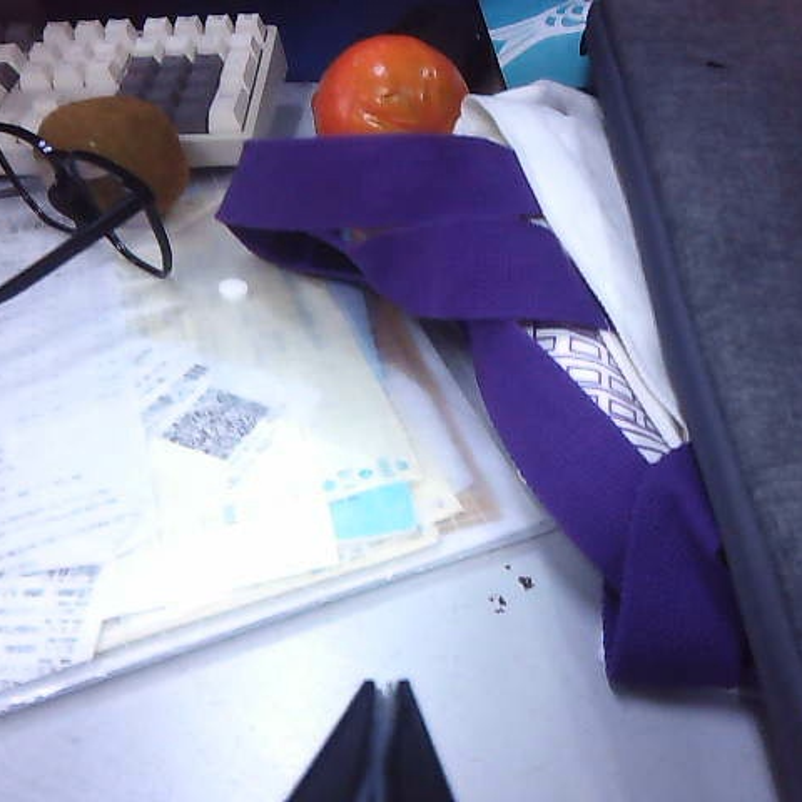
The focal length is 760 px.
Q: Is the gripper's aim off the orange ball by no more than 0.8 inches? Reply YES or NO.
A: NO
Q: Please estimate how far the orange ball lies ahead of the gripper tips along its pointing axis.
A: 12.6 inches
